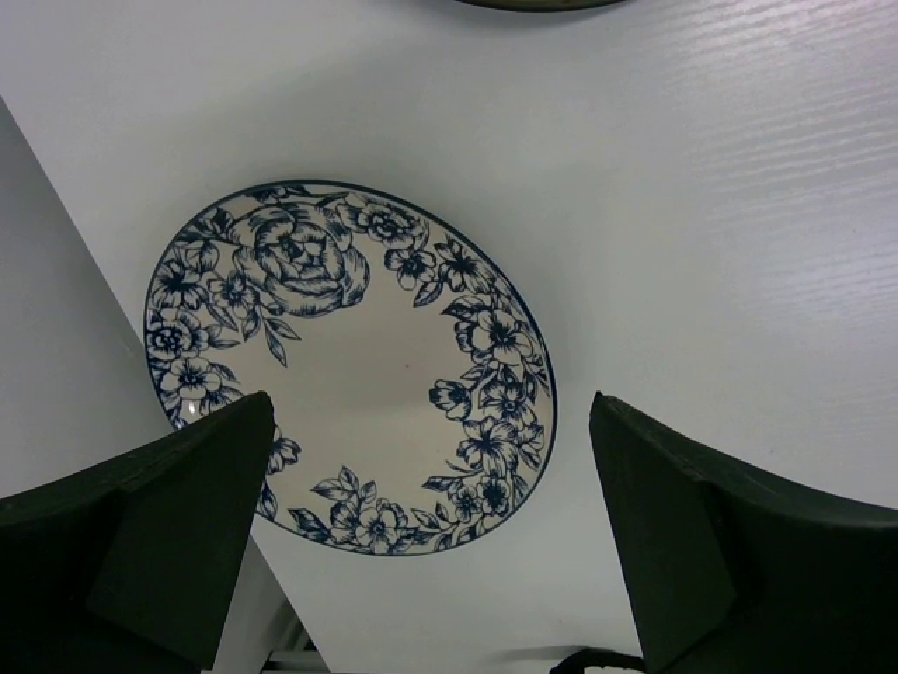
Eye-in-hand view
Right now, the flower at (451, 396) is 133 mm from the gripper tips.
The distance between the lens and the blue-white floral plate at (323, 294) is 270 mm.
Laterally, the blue-white floral plate lies away from the gripper tips by 57 mm left.
